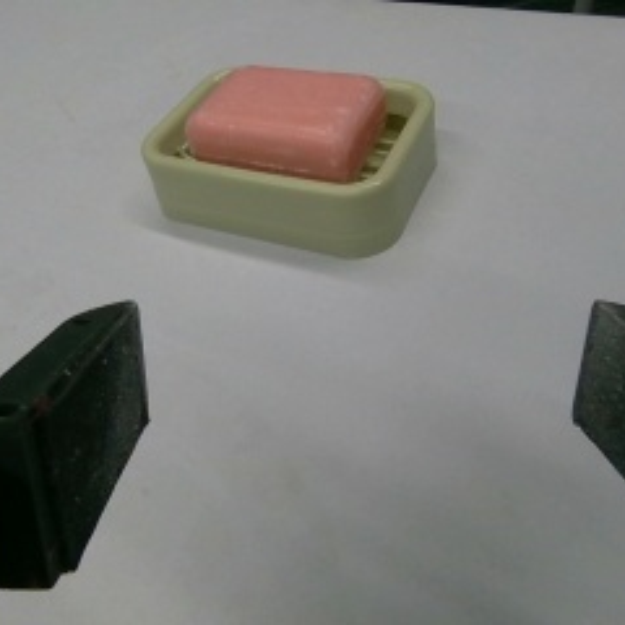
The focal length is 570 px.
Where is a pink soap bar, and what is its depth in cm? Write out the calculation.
Pixel: (290, 123)
Endpoints: (195, 109), (379, 132)
Apparent span = √((379 − 195)² + (132 − 109)²) = 185 px
True span ≈ 8.0 cm
Depth = focal length × true span / apparent span = 570 × 8.0 / 185 = 24.6 cm
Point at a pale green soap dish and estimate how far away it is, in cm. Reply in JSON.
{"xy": [345, 220], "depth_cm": 22.3}
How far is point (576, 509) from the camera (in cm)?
16.2
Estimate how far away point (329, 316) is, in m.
0.220
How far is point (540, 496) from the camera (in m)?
0.166
